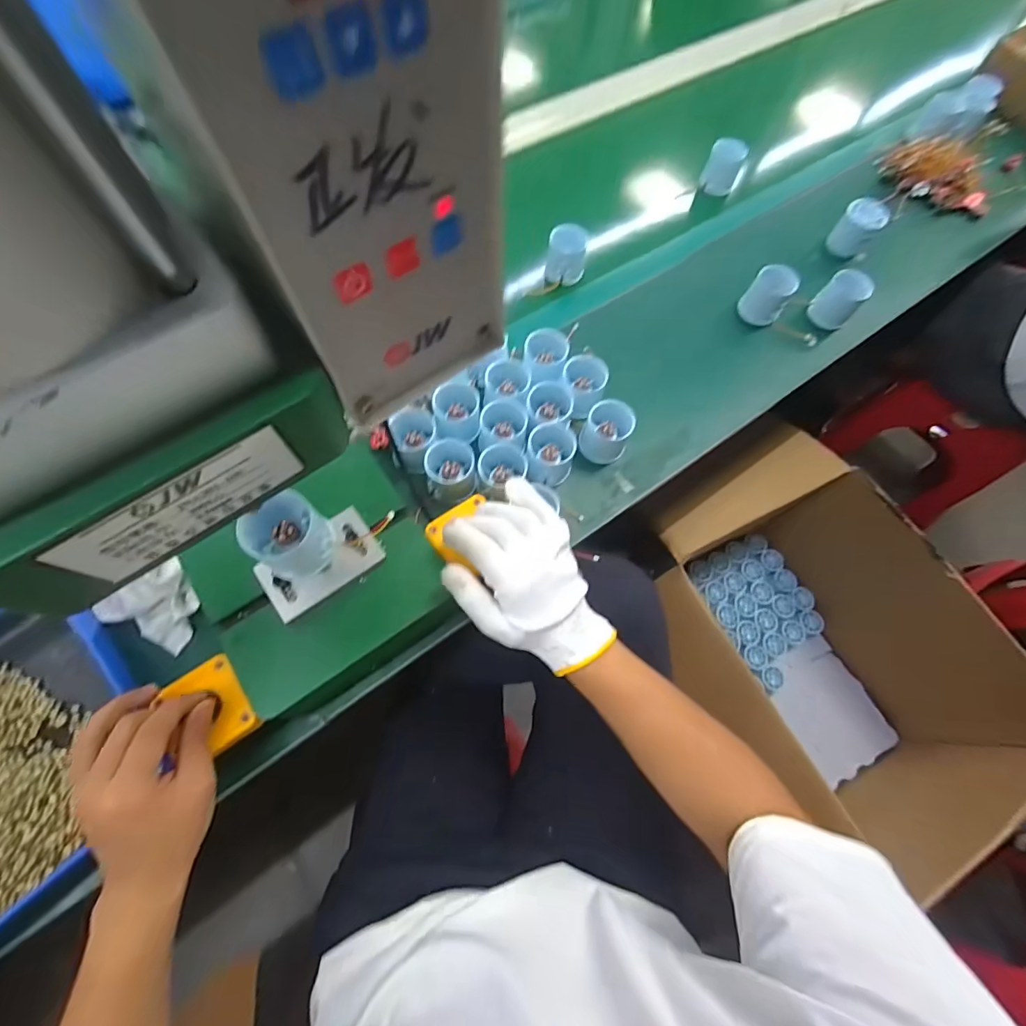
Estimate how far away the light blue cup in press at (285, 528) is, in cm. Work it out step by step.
Endpoints: (261, 504), (323, 571)
Physical size ≈ 6.7 cm
Size in the image = sqrt((323 - 261)^2 + (571 - 504)^2) = 91 px
Focal length ≈ 470 px
Distance = focal length * physical size / size in the image = 470 * 6.7 / 91 = 34.6 cm
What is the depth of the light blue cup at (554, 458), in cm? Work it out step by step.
Endpoints: (552, 422), (552, 487)
Physical size ≈ 7.3 cm
Size in the image = 487 - 422 = 65 px
Distance = focal length * physical size / size in the image = 470 * 7.3 / 65 = 52.8 cm
